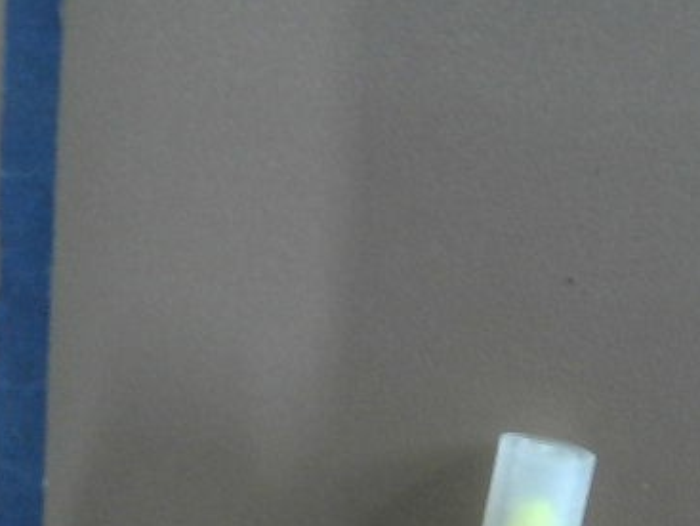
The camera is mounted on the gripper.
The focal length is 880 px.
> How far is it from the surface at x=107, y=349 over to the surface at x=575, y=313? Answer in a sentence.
It comes to 3.2 in.
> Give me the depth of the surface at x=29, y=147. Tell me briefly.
Depth: 6.2 in.
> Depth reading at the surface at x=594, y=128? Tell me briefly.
5.8 in.
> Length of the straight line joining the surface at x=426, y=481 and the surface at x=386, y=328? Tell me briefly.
Roughly 1.1 in in a straight line.
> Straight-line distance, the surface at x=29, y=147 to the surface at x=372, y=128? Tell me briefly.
Best guess: 2.3 in.
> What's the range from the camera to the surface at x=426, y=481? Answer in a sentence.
It's about 5.9 in away.
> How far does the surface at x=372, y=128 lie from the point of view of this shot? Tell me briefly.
Around 5.9 in.
